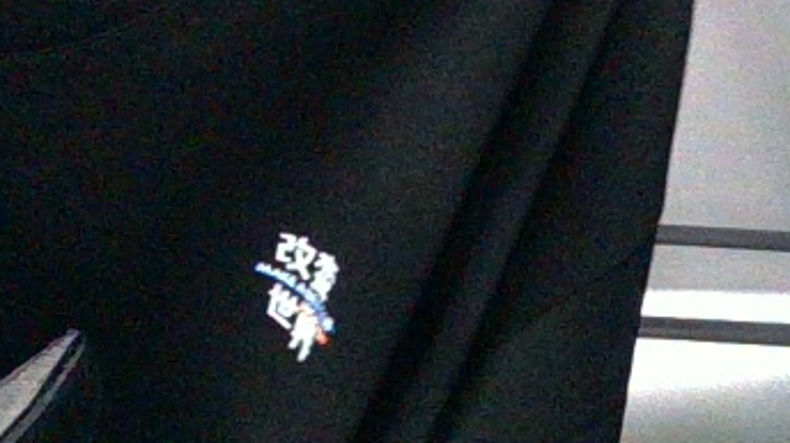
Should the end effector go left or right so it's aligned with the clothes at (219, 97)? left
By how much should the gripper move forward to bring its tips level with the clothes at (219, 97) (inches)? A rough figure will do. about 6 in
